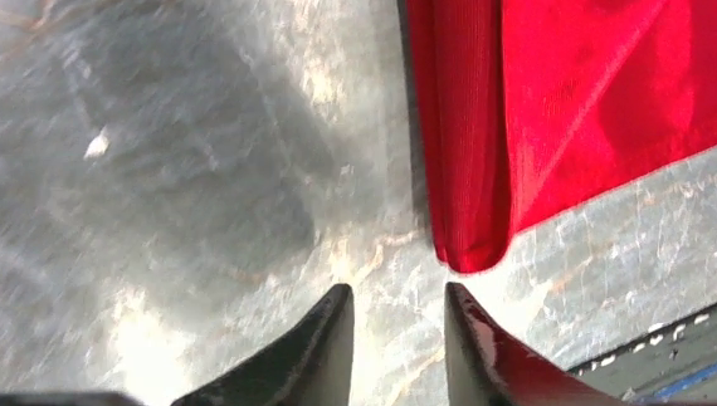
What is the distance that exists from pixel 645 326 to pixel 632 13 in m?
0.178

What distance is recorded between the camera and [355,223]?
15.7 centimetres

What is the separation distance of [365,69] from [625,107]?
9.1cm

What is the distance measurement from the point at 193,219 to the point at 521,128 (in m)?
0.091

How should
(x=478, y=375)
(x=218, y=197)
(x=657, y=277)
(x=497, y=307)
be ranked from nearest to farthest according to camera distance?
(x=478, y=375), (x=218, y=197), (x=497, y=307), (x=657, y=277)

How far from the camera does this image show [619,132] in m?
0.174

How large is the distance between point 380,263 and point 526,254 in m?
0.060

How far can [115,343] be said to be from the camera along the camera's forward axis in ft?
0.485

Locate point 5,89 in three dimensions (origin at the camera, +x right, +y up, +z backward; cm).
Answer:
(-6.6, 2.1, -10.9)

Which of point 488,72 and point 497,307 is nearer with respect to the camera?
point 488,72

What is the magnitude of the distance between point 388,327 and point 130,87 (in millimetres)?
112

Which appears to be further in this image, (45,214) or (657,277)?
(657,277)

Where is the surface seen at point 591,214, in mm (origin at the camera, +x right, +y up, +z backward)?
(87, -4, -196)

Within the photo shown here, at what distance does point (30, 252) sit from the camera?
127 millimetres

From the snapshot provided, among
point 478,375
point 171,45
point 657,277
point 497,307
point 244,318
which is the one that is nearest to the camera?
point 478,375

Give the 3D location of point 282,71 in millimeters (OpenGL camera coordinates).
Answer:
(-17, 30, -127)

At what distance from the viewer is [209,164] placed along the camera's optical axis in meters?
0.132

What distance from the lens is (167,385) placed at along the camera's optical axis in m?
0.162

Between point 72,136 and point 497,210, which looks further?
point 497,210

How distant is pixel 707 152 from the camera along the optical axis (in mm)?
205

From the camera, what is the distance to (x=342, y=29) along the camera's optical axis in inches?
4.98

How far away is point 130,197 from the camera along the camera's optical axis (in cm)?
12.9

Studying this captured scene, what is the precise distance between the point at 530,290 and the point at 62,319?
0.156 meters
